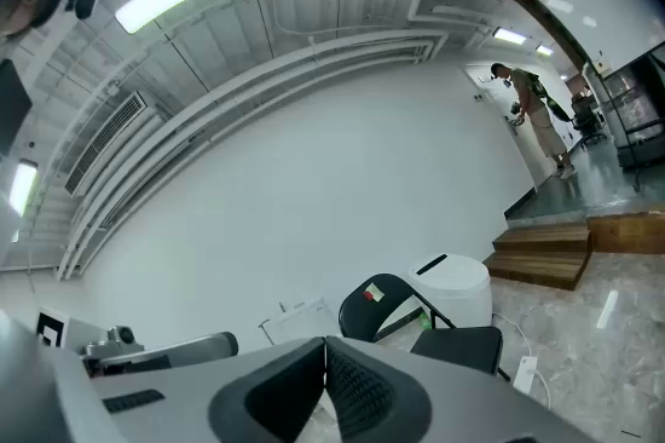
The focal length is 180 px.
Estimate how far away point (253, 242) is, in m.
1.657
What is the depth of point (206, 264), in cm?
165.4
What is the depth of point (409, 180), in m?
1.662
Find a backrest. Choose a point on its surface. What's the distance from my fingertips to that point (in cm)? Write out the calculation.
Where the fingertips would meet: pixel (312, 333), depth: about 10.7 cm
Backrest: pixel (363, 314), depth: about 75.1 cm
Forward = object depth - fingertip depth = 75.1 - 10.7 = 64.4 cm
Right of the fingertips: about 17.9 cm
Down from the fingertips: about 23.4 cm
Total distance = sqrt(forward^2 + right^2 + down^2) = sqrt(64.4^2 + 17.9^2 + 23.4^2) = 70.8 cm
